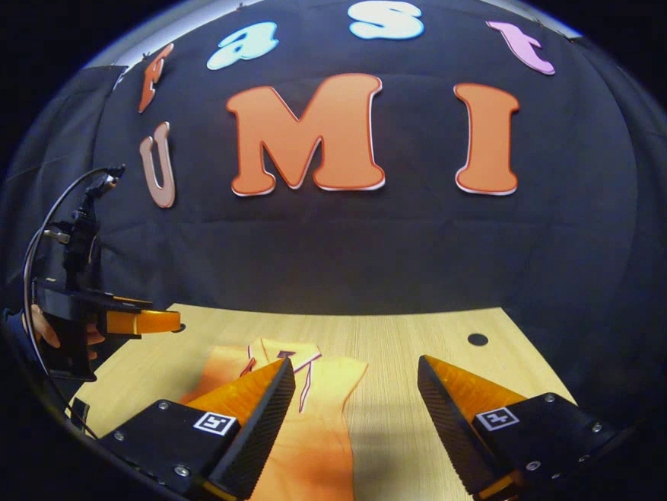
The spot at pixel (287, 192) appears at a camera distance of 50.2 cm.
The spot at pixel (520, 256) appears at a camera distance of 48.2 cm.
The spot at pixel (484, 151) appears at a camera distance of 39.7 cm.
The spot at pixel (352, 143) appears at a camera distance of 43.7 cm.
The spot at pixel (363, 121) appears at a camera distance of 41.4 cm.
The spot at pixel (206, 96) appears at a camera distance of 42.6 cm.
